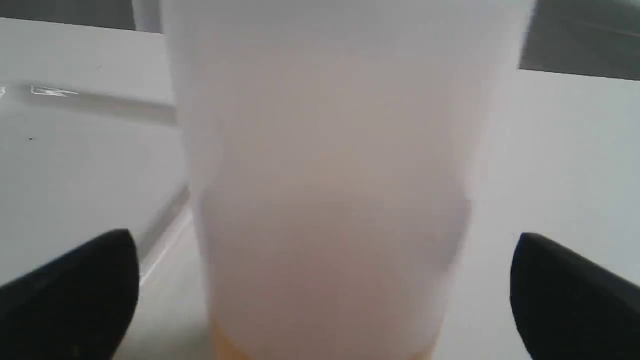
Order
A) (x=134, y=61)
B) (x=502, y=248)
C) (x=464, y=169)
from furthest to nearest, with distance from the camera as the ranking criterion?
1. (x=134, y=61)
2. (x=464, y=169)
3. (x=502, y=248)

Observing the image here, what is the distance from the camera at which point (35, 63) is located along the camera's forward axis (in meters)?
0.38

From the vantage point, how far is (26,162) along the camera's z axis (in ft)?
0.88

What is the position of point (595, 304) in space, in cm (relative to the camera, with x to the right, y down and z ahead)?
(4.8, 2.7, 8.2)

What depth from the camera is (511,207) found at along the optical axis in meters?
0.26

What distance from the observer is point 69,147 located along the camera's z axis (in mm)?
282

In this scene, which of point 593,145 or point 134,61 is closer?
point 593,145

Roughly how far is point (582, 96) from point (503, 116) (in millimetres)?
93

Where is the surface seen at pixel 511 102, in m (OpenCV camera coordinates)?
(0.149, -0.041, 0.365)

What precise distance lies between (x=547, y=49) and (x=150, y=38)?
0.90 meters

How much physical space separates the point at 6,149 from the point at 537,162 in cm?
33.2

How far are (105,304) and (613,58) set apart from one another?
1.17 m

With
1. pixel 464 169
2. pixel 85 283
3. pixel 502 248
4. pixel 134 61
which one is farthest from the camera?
pixel 134 61

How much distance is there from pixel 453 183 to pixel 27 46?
38.9 cm

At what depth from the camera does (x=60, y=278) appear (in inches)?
3.18

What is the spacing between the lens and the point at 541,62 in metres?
1.05

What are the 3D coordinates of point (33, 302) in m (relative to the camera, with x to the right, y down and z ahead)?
(-0.047, 0.024, 0.074)

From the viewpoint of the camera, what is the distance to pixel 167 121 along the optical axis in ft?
1.02

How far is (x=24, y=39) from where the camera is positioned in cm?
42.2

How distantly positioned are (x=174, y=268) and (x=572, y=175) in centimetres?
24.0

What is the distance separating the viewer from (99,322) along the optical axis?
0.09 meters

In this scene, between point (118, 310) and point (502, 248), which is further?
point (502, 248)

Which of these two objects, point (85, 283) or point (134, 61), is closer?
point (85, 283)
